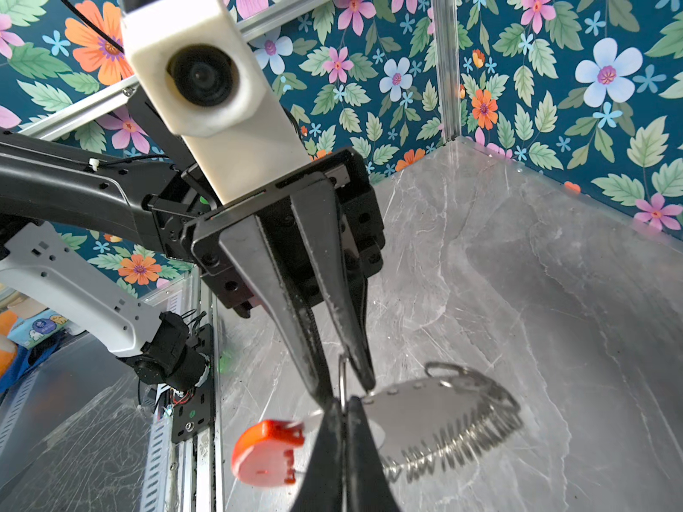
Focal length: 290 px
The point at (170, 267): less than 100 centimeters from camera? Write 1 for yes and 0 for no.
1
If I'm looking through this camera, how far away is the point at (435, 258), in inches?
20.9 inches.
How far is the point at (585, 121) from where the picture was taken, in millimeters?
473 millimeters.
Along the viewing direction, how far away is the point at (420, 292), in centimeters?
49.8 centimeters.
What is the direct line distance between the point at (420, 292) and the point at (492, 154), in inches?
15.5 inches.
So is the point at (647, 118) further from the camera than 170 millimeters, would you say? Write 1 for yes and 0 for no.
1
